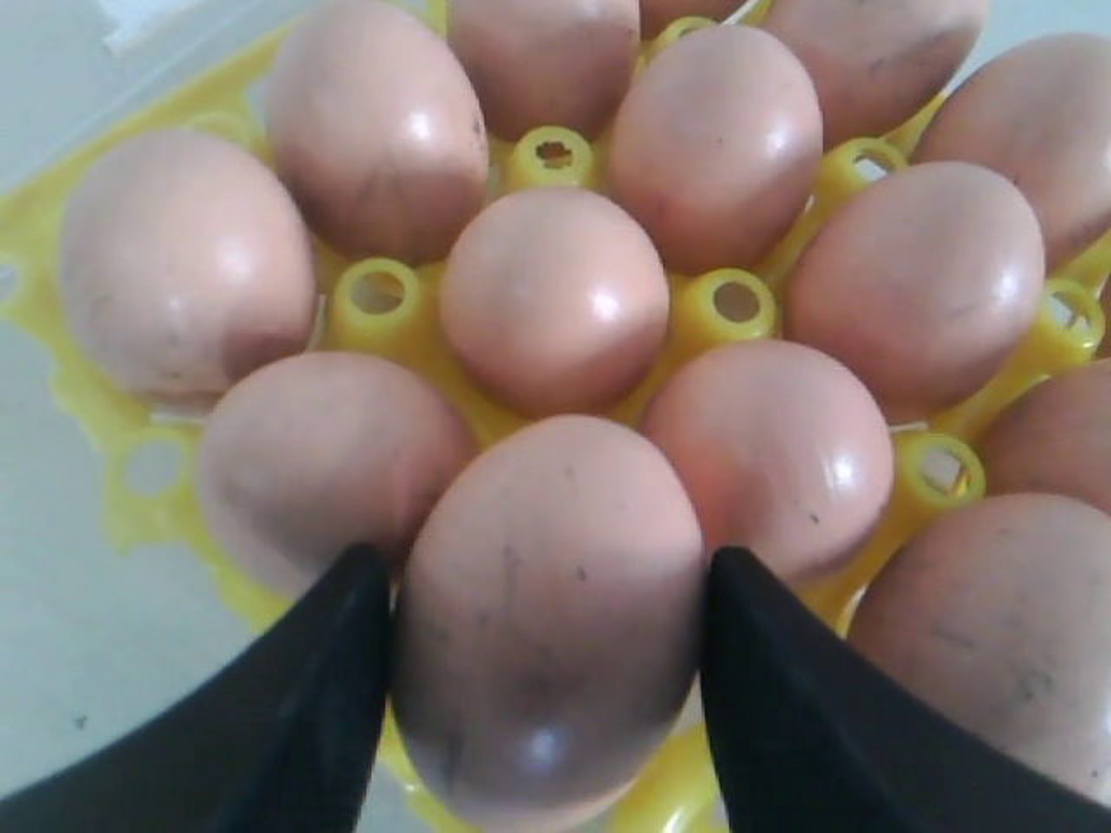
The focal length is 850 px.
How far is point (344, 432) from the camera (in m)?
0.125
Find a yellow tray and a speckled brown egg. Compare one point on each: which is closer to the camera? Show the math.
Yellow tray: at (122, 469), depth ≈ 14.8 cm
Speckled brown egg: at (549, 625), depth ≈ 9.8 cm
Depths: 9.8 < 14.8
Answer: speckled brown egg
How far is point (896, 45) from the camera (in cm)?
18.0
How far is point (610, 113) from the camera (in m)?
0.192
